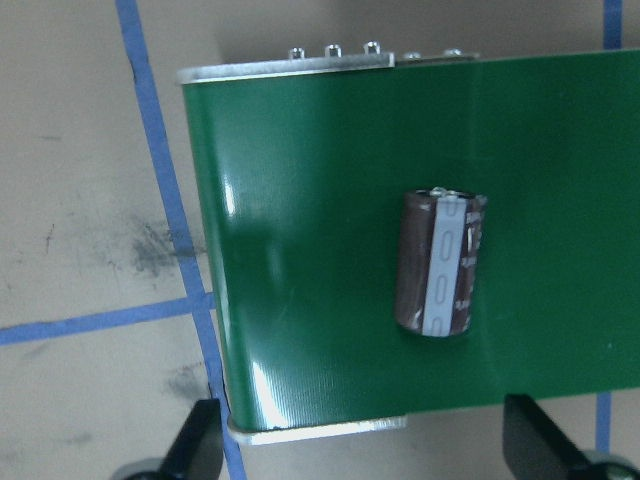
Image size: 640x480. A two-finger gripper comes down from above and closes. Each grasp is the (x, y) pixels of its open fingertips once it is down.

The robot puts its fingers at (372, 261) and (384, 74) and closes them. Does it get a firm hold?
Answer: No

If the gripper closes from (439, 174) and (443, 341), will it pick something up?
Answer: Yes

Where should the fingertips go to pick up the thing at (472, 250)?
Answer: [[425, 342], [450, 174]]

